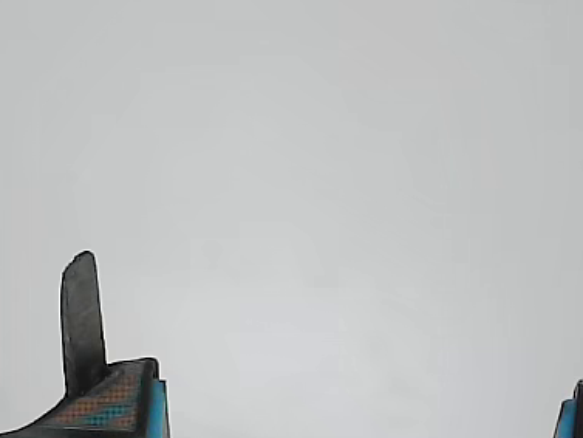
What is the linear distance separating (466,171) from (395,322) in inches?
2.04

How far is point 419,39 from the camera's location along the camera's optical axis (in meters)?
0.331

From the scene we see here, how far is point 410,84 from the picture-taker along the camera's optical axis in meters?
0.324

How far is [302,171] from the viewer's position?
0.313 m

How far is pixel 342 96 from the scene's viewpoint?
0.323 metres

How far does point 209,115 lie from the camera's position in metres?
0.321

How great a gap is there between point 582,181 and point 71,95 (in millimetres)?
158

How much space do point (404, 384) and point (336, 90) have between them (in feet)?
0.305

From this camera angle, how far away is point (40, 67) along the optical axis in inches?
12.92

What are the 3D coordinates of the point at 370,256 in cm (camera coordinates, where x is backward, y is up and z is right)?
(-30.3, -1.1, 2.2)

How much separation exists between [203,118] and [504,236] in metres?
0.096

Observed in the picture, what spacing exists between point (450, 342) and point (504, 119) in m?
0.073

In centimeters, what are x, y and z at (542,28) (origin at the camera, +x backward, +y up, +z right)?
(-33.2, 6.1, 8.1)

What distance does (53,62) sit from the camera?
0.329m

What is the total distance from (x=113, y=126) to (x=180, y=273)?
52 mm

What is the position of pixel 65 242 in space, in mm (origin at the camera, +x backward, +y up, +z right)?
(-305, -7, -65)

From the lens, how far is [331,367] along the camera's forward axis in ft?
0.951

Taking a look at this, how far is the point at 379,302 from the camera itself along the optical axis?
0.974 feet
